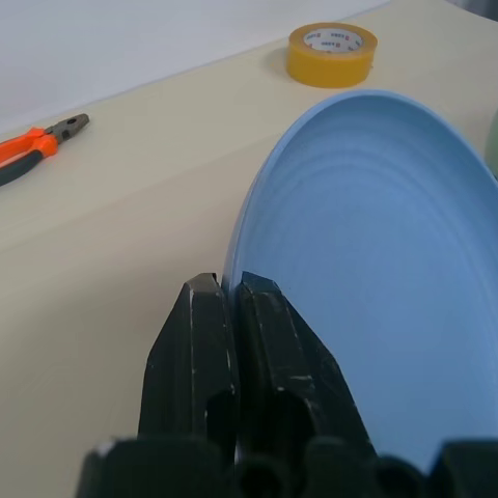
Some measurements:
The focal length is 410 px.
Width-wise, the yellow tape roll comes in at 9.7 centimeters.
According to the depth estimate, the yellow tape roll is 46.2 centimeters from the camera.
